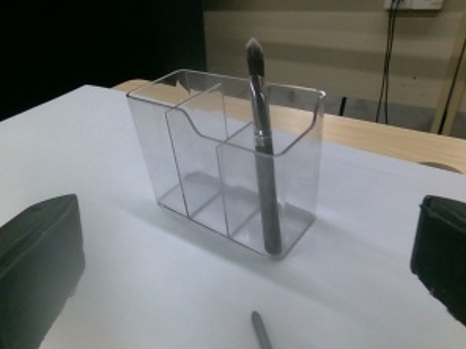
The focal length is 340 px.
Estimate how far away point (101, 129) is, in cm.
43.7
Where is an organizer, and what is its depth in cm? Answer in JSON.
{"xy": [229, 162], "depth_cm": 20.5}
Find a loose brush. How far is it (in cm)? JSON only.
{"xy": [268, 346], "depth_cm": 18.1}
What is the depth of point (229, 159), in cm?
20.3
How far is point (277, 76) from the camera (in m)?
1.525
